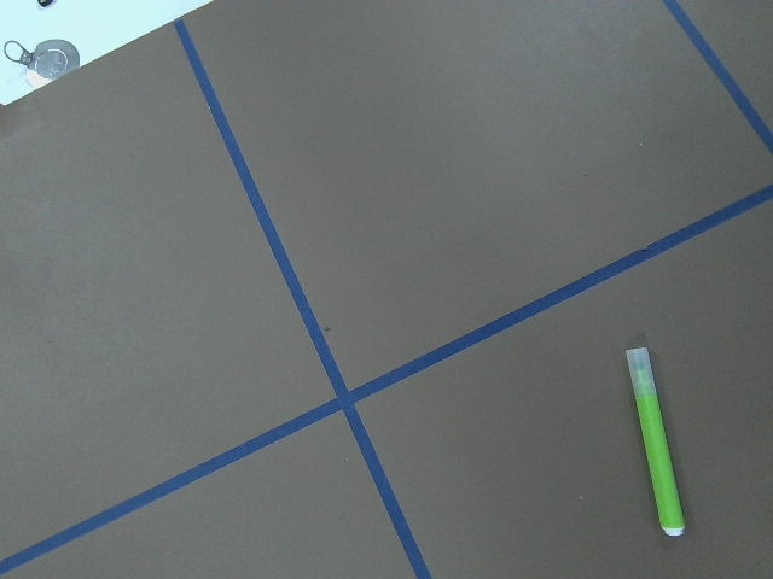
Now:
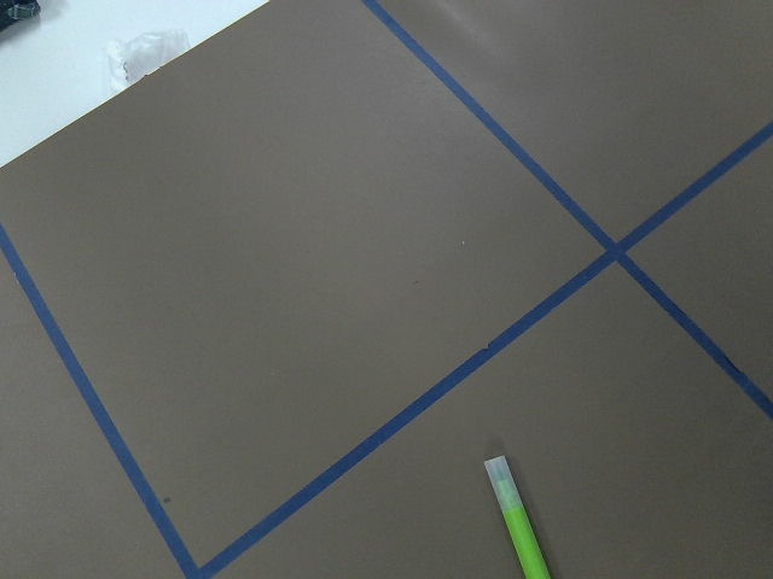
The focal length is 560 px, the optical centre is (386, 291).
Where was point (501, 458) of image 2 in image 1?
[644, 350]
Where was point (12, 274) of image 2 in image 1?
[206, 107]
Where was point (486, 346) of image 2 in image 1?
[646, 247]
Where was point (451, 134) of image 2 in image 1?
[647, 34]
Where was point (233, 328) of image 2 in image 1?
[404, 189]
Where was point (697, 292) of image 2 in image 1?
out of view
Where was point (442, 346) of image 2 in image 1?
[602, 239]
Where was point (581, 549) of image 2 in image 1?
[704, 445]
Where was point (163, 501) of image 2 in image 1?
[323, 329]
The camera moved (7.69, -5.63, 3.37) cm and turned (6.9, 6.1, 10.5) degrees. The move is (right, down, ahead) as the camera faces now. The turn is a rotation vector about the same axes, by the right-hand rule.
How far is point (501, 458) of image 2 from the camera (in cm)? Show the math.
Match in image 1: (644, 350)
Lens distortion: small
With the camera's turn undone = (644, 350) rotated by (-6.9, -6.1, -10.5) degrees = (590, 373)
Disparity in x = 590 - 501 = 89 px
Pixels from centre = 590 - 386 = 204 px
Depth = (focal length · move right - pixels from centre · move ahead) / disparity = (560 · 7.69 - 204 · 3.37) / 89 = (4306.4 - 687.48) / 89 = 3618.92 / 89 = 40.7 cm
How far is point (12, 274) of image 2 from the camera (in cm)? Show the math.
Match in image 1: (206, 107)
Lens distortion: small
With the camera's turn undone = (206, 107) rotated by (-6.9, -6.1, -10.5) degrees = (119, 214)
Disparity in x = 119 - 12 = 107 px
Pixels from centre = 119 - 386 = -267 px
Depth = (focal length · move right - pixels from centre · move ahead) / disparity = (560 · 7.69 - (-267) · 3.37) / 107 = (4306.4 - (-899.79)) / 107 = 5206.19 / 107 = 48.7 cm
